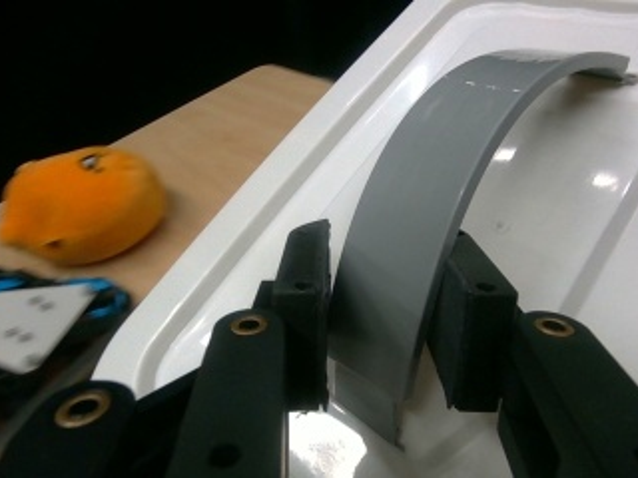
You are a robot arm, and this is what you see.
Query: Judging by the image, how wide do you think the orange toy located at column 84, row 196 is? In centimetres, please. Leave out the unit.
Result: 10.3
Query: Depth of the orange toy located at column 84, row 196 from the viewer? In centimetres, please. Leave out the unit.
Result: 39.1
